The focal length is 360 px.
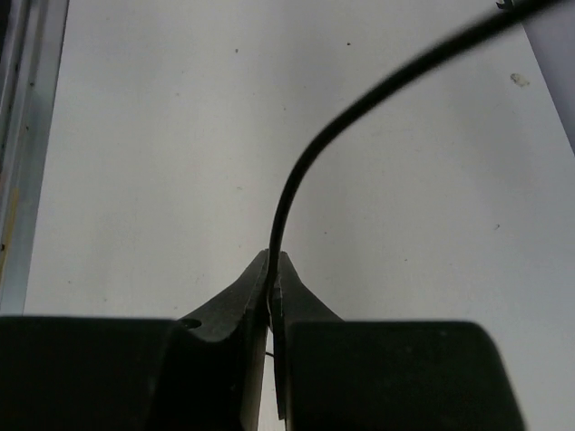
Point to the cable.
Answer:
(360, 107)

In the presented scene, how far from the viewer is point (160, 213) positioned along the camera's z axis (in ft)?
1.209

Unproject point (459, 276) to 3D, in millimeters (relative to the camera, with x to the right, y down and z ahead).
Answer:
(204, 73, 417)

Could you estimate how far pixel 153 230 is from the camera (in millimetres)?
362

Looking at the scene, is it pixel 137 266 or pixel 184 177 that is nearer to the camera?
pixel 137 266

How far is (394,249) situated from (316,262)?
0.316ft

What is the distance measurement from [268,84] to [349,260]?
0.779 feet

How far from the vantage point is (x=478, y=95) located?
0.512m

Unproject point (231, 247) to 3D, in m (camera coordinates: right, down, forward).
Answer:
(-0.059, 0.034, 0.373)

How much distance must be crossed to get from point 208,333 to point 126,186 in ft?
1.120

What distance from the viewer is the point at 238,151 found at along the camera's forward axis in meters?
0.408

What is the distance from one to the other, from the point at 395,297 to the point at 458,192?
0.167 m

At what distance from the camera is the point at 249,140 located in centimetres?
41.5

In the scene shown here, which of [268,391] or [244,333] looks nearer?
[244,333]

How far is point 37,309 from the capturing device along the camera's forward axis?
31.9cm

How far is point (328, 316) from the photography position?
0.085 metres

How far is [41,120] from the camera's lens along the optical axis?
373 mm

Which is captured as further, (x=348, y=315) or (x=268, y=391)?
(x=268, y=391)
